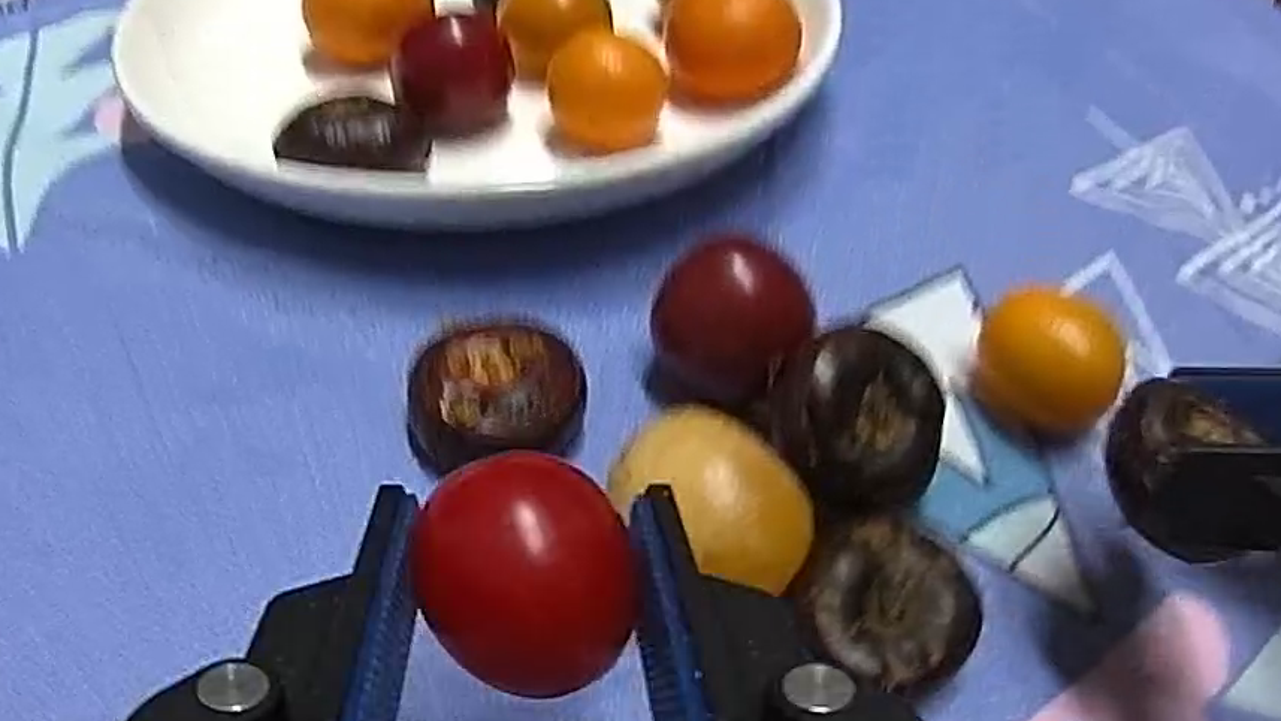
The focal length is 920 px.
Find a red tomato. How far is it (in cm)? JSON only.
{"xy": [520, 557], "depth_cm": 10.4}
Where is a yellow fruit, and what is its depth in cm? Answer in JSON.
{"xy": [745, 509], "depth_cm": 16.1}
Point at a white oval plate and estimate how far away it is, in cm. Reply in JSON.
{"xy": [214, 63], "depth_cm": 31.4}
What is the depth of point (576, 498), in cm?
11.1
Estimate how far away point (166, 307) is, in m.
0.246
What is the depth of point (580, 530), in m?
0.108
